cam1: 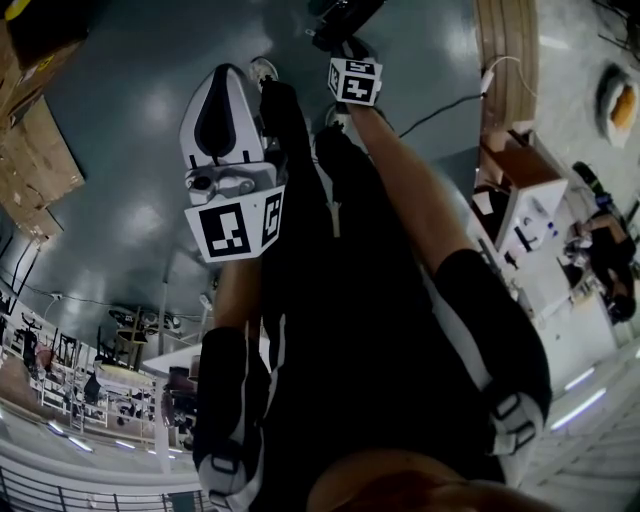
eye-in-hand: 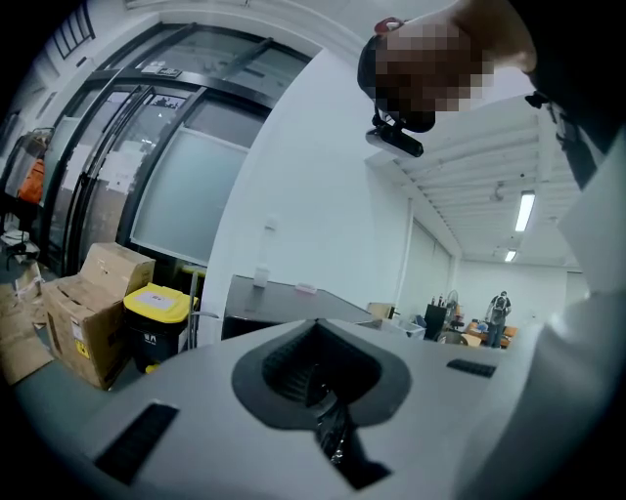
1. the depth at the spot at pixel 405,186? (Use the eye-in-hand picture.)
1794 mm
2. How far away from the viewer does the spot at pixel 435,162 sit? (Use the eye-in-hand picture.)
1359 mm
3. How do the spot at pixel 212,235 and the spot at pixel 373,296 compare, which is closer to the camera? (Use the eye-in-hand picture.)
the spot at pixel 212,235
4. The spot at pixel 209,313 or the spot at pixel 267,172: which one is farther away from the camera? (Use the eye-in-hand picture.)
the spot at pixel 267,172
